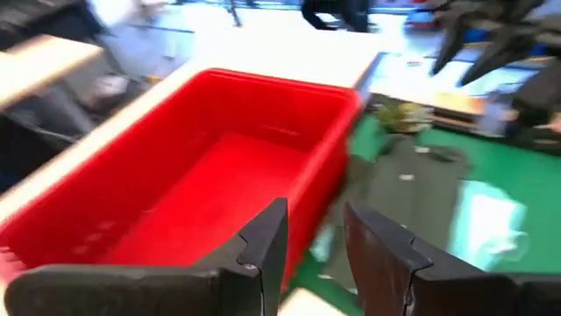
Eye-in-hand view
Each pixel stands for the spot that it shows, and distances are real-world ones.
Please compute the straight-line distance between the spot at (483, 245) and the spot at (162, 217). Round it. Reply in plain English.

Estimated: 64 centimetres.

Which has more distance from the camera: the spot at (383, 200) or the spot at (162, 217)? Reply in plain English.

Probably the spot at (162, 217).

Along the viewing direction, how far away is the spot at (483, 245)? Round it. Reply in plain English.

Estimated at 44 centimetres.

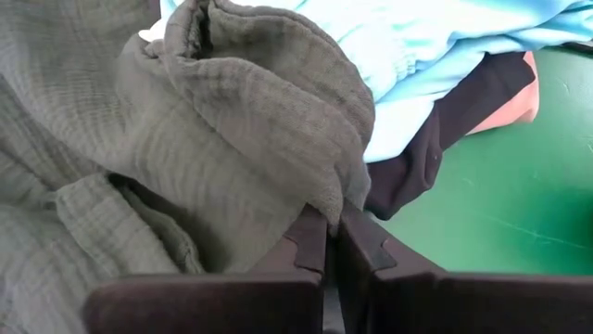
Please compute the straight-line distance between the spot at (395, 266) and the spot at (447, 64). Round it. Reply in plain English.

Estimated: 15 centimetres.

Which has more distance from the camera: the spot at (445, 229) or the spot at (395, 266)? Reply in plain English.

Probably the spot at (445, 229).

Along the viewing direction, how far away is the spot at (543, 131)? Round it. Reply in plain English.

Estimated at 25 centimetres.

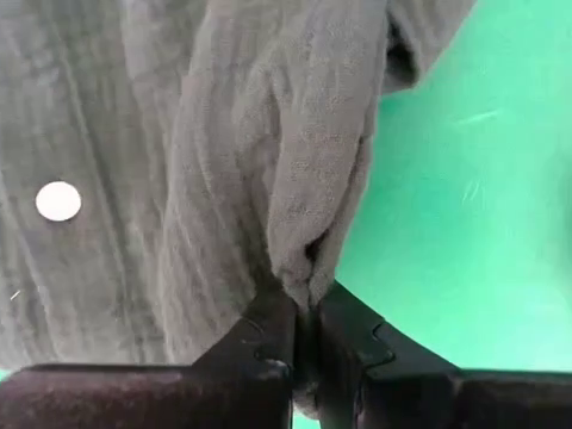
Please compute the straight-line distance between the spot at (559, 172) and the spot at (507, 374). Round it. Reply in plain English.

Estimated: 13 centimetres.

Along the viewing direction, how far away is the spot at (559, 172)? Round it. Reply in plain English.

Estimated at 14 centimetres.

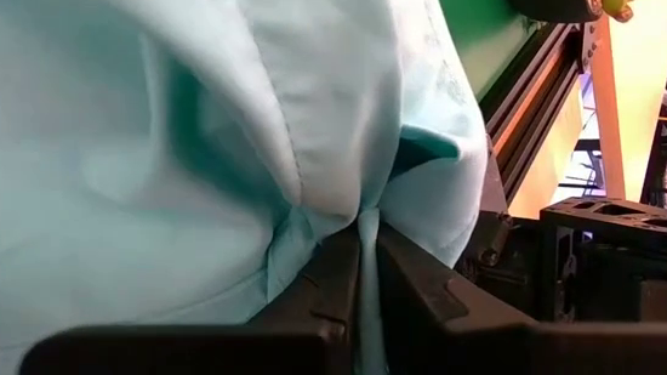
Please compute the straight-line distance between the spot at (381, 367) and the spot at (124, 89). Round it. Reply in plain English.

Estimated: 10 centimetres.

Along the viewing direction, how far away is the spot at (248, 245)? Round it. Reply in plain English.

Estimated at 12 centimetres.

